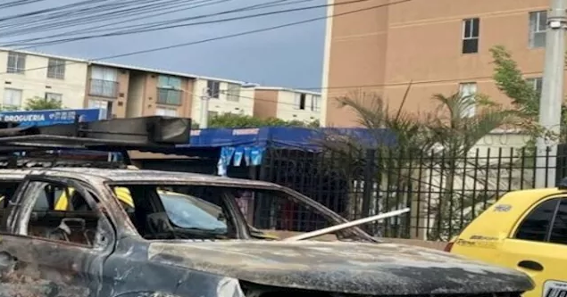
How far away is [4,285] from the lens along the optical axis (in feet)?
20.6

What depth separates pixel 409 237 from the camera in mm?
13944

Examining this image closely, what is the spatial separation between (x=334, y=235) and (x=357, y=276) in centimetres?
248

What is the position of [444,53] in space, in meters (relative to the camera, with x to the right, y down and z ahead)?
(6.51, -3.87, 39.08)

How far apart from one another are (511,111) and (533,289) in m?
13.6

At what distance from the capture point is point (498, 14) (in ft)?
122

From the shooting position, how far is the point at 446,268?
5.45 metres

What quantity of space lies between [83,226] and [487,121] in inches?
474

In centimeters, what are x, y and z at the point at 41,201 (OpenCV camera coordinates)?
(-184, 40, 699)

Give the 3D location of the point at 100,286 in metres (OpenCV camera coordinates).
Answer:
(-1.13, 0.85, 5.67)

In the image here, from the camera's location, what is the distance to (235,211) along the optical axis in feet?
24.4

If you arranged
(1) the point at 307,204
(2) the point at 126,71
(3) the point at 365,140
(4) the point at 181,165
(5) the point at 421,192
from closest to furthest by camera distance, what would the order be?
(1) the point at 307,204
(5) the point at 421,192
(3) the point at 365,140
(4) the point at 181,165
(2) the point at 126,71

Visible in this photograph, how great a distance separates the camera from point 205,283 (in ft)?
16.6

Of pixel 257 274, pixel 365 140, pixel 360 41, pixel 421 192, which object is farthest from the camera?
pixel 360 41

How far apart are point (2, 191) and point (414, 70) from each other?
1337 inches

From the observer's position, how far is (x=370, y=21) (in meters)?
43.6

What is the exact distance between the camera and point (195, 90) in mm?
78252

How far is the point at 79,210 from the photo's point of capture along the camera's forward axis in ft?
21.9

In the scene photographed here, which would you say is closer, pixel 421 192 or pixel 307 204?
pixel 307 204

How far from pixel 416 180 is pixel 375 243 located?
6.73 meters

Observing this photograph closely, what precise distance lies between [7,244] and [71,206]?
0.70 meters

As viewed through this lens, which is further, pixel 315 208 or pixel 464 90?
pixel 464 90

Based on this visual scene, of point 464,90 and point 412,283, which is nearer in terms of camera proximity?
point 412,283
